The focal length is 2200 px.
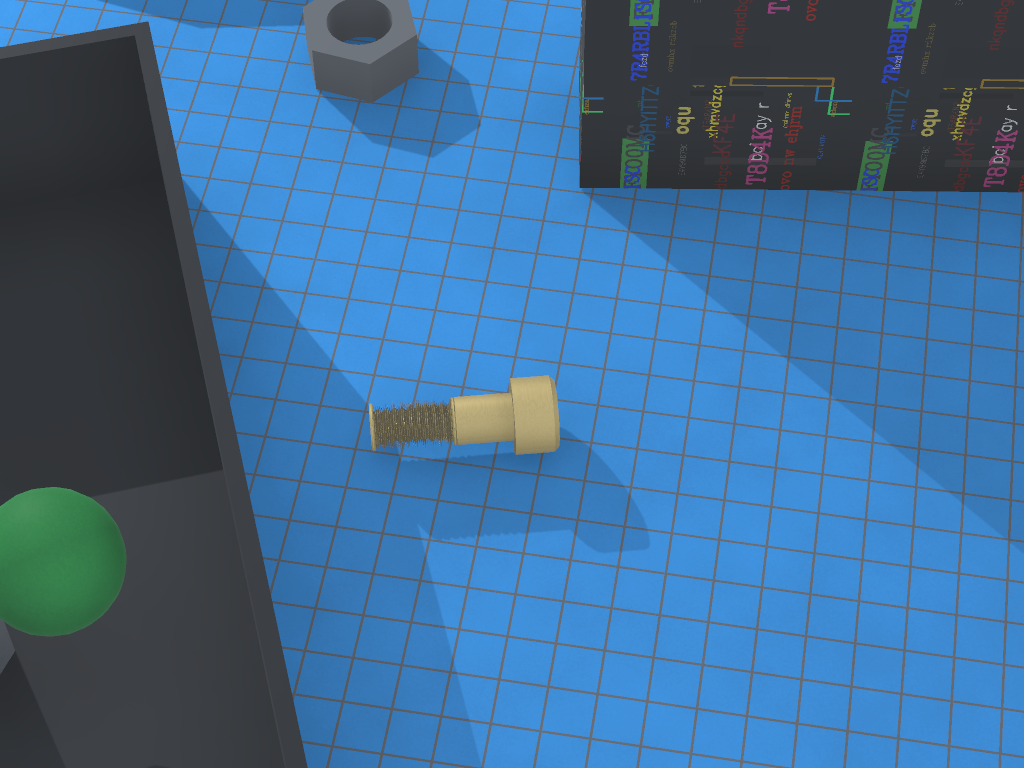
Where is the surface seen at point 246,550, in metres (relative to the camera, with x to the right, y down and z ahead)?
(-0.073, 0.046, 0.606)

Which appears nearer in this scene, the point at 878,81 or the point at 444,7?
the point at 878,81

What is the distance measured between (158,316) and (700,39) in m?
0.204

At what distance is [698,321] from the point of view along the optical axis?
747mm

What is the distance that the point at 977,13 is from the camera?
70.8cm

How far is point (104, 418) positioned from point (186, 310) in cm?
5.0

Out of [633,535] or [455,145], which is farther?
[455,145]

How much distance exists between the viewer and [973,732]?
65.6 centimetres

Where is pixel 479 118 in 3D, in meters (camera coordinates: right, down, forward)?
(-0.012, -0.097, 0.801)

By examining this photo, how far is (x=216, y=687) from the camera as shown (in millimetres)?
662

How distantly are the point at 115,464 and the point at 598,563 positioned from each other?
0.159 m

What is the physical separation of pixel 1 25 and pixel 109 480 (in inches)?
8.51

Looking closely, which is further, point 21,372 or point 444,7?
point 444,7

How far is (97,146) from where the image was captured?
0.759 meters

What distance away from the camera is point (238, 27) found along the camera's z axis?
32.60 inches

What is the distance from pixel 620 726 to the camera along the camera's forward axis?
2.158 ft

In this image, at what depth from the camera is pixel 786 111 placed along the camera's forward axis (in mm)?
747

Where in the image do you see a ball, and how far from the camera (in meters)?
[57,561], 0.612 meters
